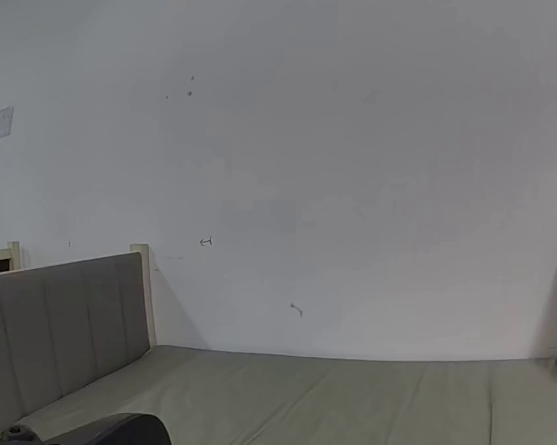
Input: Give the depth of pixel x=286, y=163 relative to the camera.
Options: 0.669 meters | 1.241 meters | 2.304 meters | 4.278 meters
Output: 1.241 meters
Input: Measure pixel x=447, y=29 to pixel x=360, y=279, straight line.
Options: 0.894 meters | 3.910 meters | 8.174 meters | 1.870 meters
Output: 0.894 meters
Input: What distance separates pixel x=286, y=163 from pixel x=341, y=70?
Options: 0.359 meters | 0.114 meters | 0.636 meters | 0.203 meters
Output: 0.359 meters
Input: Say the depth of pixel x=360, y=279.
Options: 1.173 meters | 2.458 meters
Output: 1.173 meters
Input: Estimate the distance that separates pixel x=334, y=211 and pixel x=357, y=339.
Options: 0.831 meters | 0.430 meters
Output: 0.430 meters
